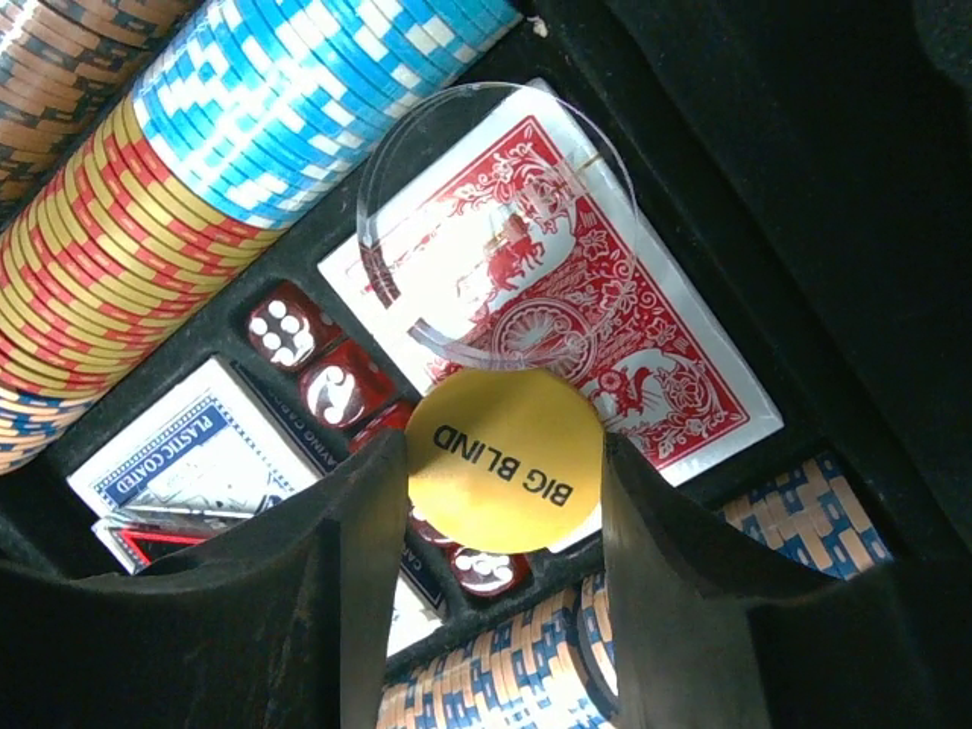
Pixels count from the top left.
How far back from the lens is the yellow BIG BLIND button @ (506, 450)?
5.9 in.
